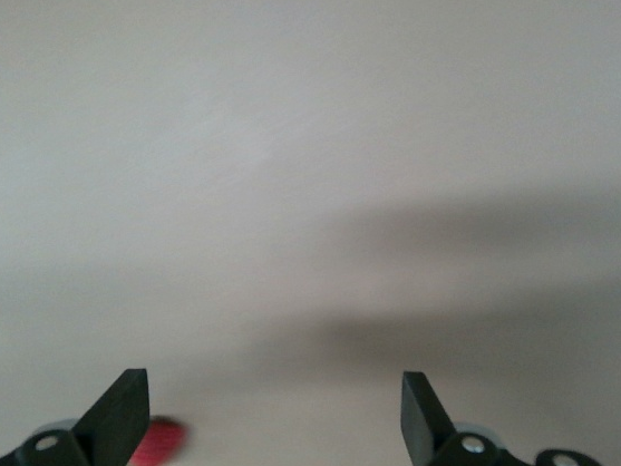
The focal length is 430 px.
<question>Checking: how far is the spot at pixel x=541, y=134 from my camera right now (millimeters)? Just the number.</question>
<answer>217</answer>
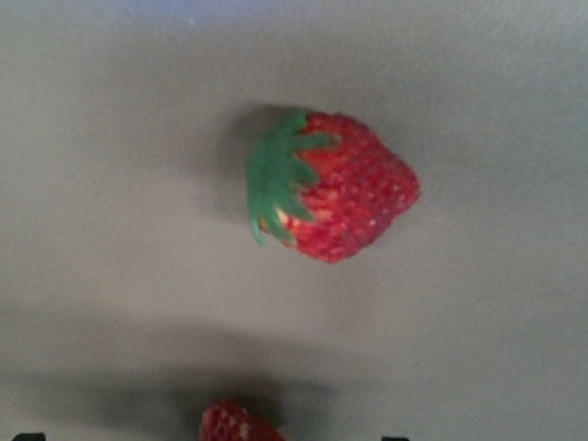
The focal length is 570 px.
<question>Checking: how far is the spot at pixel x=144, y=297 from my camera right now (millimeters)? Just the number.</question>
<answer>145</answer>
